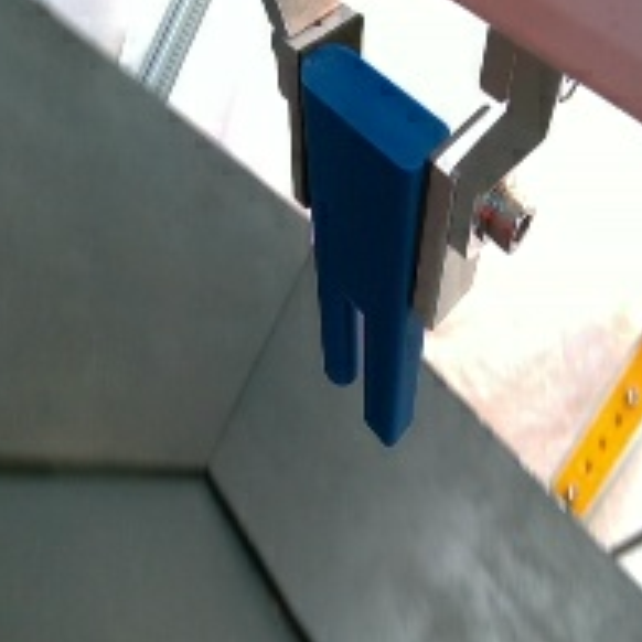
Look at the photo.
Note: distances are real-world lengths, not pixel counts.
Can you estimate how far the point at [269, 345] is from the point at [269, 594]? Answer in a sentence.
As the crow flies, the point at [269, 594] to the point at [269, 345] is 17.0 cm.
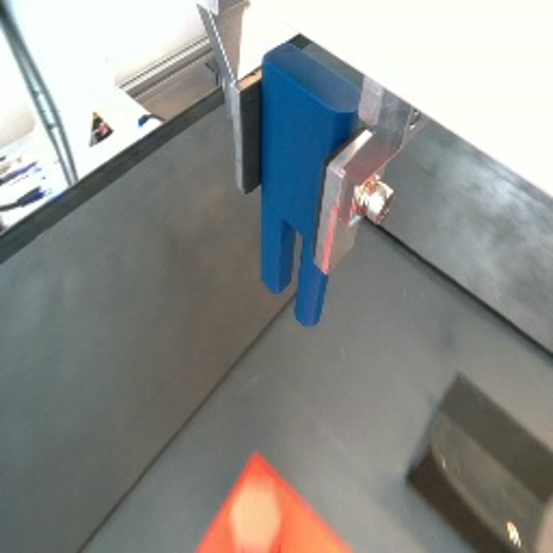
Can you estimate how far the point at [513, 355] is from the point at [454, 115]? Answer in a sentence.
As the crow flies, the point at [454, 115] to the point at [513, 355] is 46.6 cm.
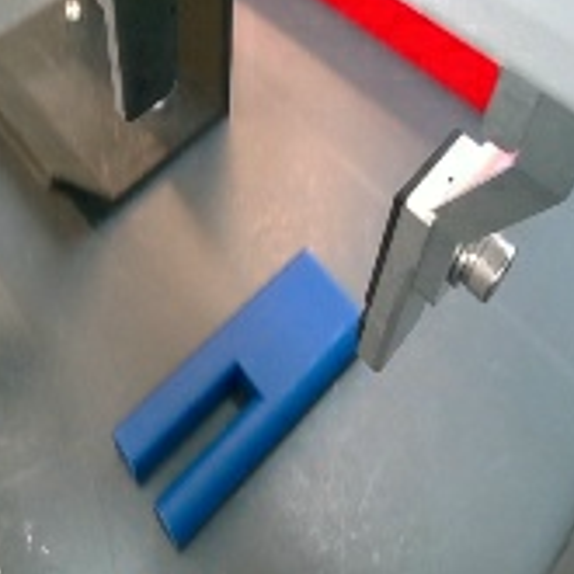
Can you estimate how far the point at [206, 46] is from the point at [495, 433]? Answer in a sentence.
As the crow flies, the point at [495, 433] to the point at [206, 46] is 18.5 cm.
